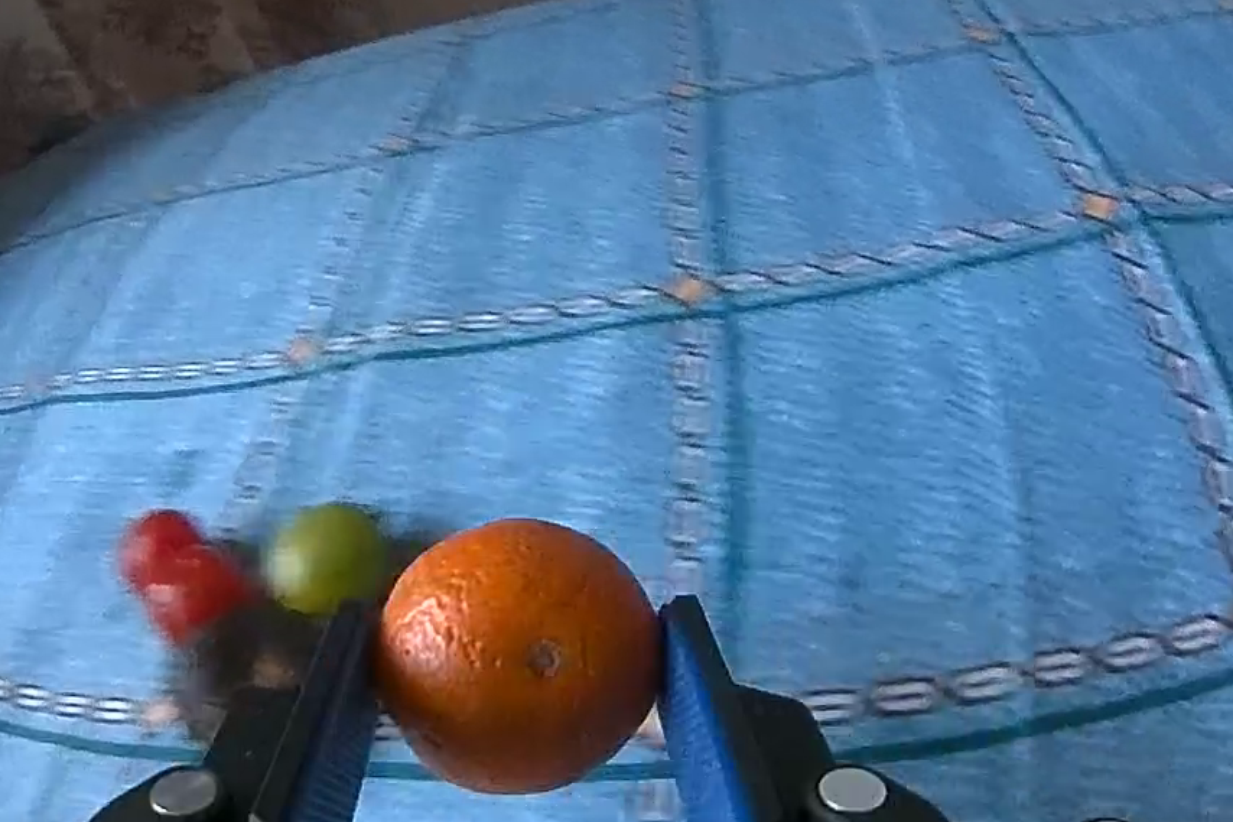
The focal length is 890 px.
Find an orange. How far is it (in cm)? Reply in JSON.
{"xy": [521, 639], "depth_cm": 10.7}
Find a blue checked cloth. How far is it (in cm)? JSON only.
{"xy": [1090, 397], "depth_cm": 17.7}
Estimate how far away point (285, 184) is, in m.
0.376
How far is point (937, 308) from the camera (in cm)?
21.4
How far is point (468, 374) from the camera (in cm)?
25.5
